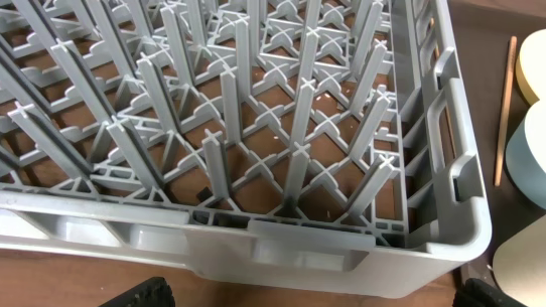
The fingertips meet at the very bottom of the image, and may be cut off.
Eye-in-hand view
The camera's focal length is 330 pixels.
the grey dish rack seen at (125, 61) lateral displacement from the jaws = left: 15.8 centimeters
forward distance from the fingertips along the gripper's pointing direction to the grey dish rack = 22.2 centimeters
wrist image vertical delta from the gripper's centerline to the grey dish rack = up: 4.2 centimeters
